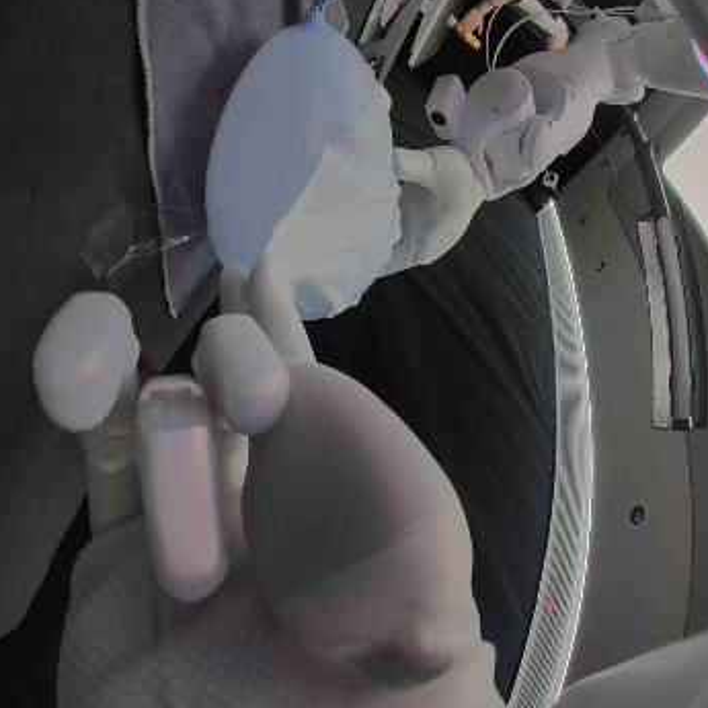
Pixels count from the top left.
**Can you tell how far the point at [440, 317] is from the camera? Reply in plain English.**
Estimated at 1.214 m.

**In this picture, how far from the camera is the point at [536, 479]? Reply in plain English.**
Approximately 1.240 m.

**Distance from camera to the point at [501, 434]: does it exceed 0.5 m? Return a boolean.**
True

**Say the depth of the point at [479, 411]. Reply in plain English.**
It's about 1.163 m away.

